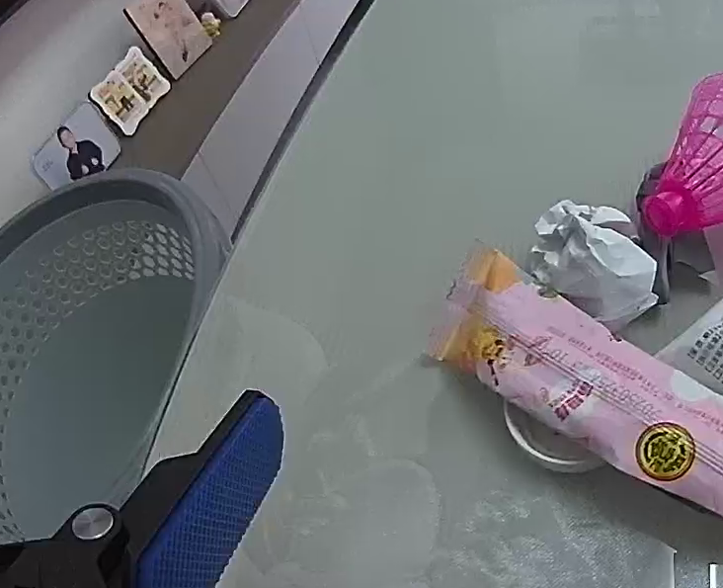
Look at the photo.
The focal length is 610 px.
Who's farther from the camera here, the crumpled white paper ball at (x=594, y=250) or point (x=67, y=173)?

My answer is point (x=67, y=173).

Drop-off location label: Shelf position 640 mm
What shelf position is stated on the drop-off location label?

640 mm

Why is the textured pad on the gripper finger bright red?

The textured pad on the gripper finger is blue, not red.

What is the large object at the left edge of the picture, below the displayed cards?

It is a grey basket or bin with rows of holes in its side.

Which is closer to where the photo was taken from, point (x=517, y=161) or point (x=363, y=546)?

I'd say point (x=363, y=546).

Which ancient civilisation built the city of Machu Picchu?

Machu Picchu was built by the Inca civilisation.

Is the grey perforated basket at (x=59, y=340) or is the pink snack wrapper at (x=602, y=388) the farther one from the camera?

The grey perforated basket.

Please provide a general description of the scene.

The photograph shows a pale, glossy surface with several discarded-looking items on its right side, including a food wrapper, crumpled paper and a bright pink shuttlecock-like object. A perforated container stands at the left, and part of a black and blue gripper is visible in the lower left. Several small pictures or cards are displayed along a ledge in the upper left.

